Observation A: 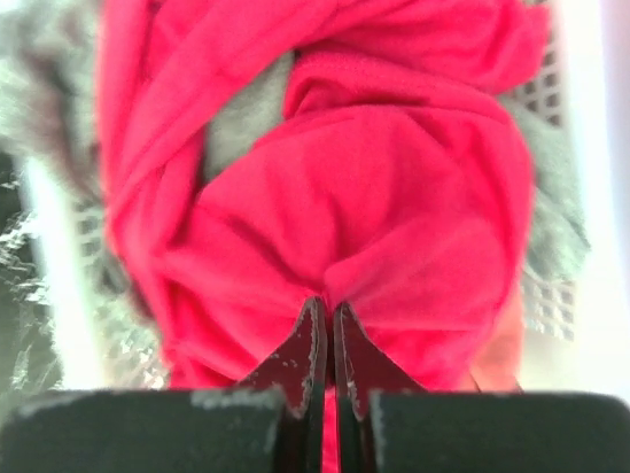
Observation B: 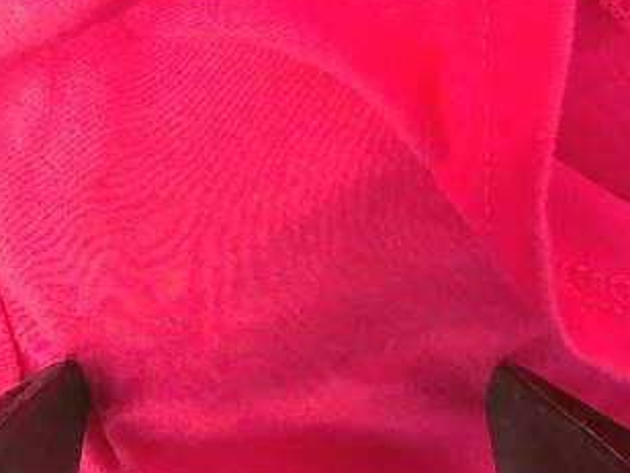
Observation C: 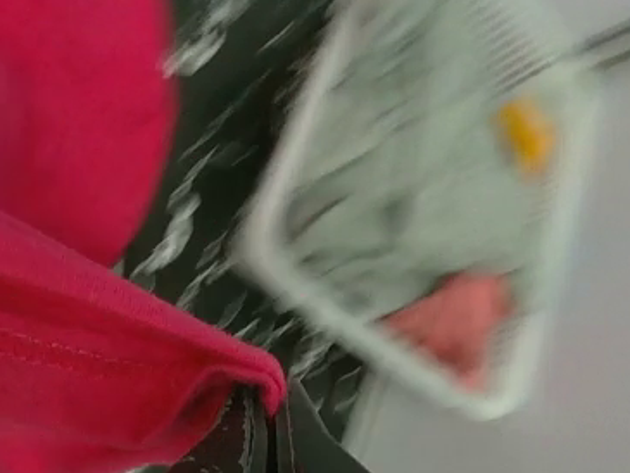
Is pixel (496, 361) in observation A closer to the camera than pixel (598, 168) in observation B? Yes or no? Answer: no
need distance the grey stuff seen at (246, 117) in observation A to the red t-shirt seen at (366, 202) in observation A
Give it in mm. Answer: roughly 67 mm
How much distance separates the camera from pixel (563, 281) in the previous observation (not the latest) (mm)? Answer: roughly 125 mm
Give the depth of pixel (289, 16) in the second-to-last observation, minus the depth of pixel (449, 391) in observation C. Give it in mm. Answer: -358 mm
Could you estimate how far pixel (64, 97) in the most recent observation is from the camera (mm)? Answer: roughly 428 mm
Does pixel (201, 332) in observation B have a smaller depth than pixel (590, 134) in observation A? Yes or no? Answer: yes
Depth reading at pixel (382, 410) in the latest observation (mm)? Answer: roughly 561 mm
